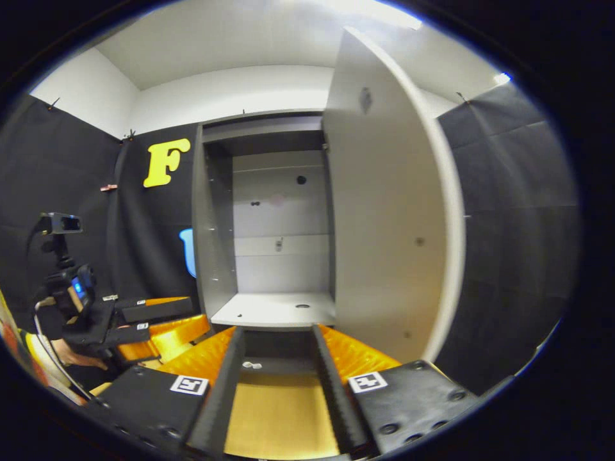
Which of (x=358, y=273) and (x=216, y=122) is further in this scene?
(x=216, y=122)

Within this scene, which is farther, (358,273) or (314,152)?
(314,152)

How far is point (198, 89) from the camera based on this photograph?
1.148 m

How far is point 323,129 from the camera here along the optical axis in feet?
1.676

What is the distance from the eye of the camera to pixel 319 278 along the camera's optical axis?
706 mm

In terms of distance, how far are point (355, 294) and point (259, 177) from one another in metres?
0.615

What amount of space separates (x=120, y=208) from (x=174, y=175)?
412mm

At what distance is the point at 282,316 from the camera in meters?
0.476

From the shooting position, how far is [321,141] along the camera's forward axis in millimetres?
641

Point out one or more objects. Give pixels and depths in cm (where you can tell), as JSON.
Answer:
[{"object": "door", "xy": [389, 243]}, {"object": "cabinet", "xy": [273, 256], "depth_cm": 71.6}, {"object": "wooden table", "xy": [277, 416]}]

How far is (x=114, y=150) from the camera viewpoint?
2.541ft

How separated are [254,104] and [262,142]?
0.904 m

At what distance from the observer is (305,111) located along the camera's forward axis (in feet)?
1.610

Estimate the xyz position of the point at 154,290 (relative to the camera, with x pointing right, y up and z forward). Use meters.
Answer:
(-0.791, -0.362, 0.818)

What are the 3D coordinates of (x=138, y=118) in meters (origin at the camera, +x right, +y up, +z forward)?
(-1.372, 1.132, 1.037)

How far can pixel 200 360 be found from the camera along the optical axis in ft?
0.265

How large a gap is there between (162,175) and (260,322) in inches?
39.95

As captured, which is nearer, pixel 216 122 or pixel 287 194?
pixel 216 122
